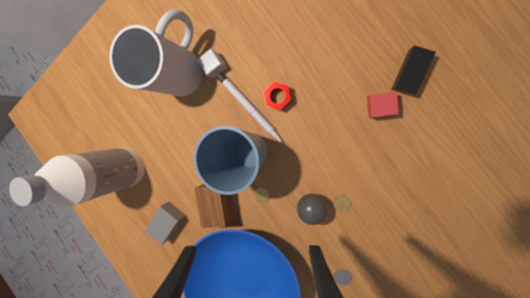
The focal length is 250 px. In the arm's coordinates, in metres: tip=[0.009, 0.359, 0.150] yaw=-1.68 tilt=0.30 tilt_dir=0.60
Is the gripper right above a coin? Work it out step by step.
Coin: at (262, 194)
Where the gripper would land: (292, 173)
Offset right in the image ≈ -0.043 m
Offset up in the image ≈ -0.032 m
Image right, in the arm's axes = (cos(yaw), sin(yaw)) = (cos(-1.68), sin(-1.68)) = (-0.109, -0.994)
Image up, in the arm's axes = (-sin(yaw), cos(yaw)) = (0.994, -0.109)
Move = offset right × image right + offset up × image up = -0.043 × (-0.109, -0.994) + (-0.032) × (0.994, -0.109) = (-0.027, 0.046) m
New position = tip + move = (0.009, 0.359) + (-0.027, 0.046) = (-0.018, 0.405) m
Distance to move = √((-0.027)² + 0.046²) = 0.053 m
Lined up (within 0.02 m)? 0.053 ≥ 0.02, so no
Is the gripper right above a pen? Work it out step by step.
Pen: at (248, 106)
Where the gripper would land: (292, 173)
Offset right in the image ≈ -0.058 m
Offset up in the image ≈ 0.092 m
Image right, in the arm's axes = (cos(yaw), sin(yaw)) = (cos(-1.68), sin(-1.68)) = (-0.109, -0.994)
Image up, in the arm's axes = (-sin(yaw), cos(yaw)) = (0.994, -0.109)
Move = offset right × image right + offset up × image up = -0.058 × (-0.109, -0.994) + 0.092 × (0.994, -0.109) = (0.098, 0.048) m
New position = tip + move = (0.009, 0.359) + (0.098, 0.048) = (0.107, 0.407) m
Distance to move = √(0.098² + 0.048²) = 0.109 m
Lined up (within 0.02 m)? 0.109 ≥ 0.02, so no
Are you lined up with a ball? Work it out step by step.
Ball: at (312, 209)
Where the gripper would land: (292, 173)
Offset right in the image ≈ 0.029 m
Offset up in the image ≈ -0.034 m
Image right, in the arm's axes = (cos(yaw), sin(yaw)) = (cos(-1.68), sin(-1.68)) = (-0.109, -0.994)
Image up, in the arm's axes = (-sin(yaw), cos(yaw)) = (0.994, -0.109)
Move = offset right × image right + offset up × image up = 0.029 × (-0.109, -0.994) + (-0.034) × (0.994, -0.109) = (-0.037, -0.025) m
New position = tip + move = (0.009, 0.359) + (-0.037, -0.025) = (-0.028, 0.334) m
Distance to move = √((-0.037)² + (-0.025)²) = 0.045 m
Lined up (within 0.02 m)? 0.045 ≥ 0.02, so no
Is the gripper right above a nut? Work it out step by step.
Nut: at (270, 93)
Where the gripper would land: (292, 173)
Offset right in the image ≈ -0.027 m
Offset up in the image ≈ 0.108 m
Image right, in the arm's axes = (cos(yaw), sin(yaw)) = (cos(-1.68), sin(-1.68)) = (-0.109, -0.994)
Image up, in the arm's axes = (-sin(yaw), cos(yaw)) = (0.994, -0.109)
Move = offset right × image right + offset up × image up = -0.027 × (-0.109, -0.994) + 0.108 × (0.994, -0.109) = (0.110, 0.015) m
New position = tip + move = (0.009, 0.359) + (0.110, 0.015) = (0.119, 0.374) m
Distance to move = √(0.110² + 0.015²) = 0.111 m
Lined up (within 0.02 m)? 0.111 ≥ 0.02, so no
